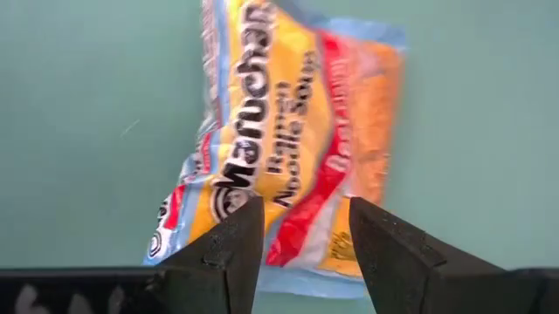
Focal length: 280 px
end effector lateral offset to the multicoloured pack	1.3 centimeters to the left.
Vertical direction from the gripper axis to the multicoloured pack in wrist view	Up.
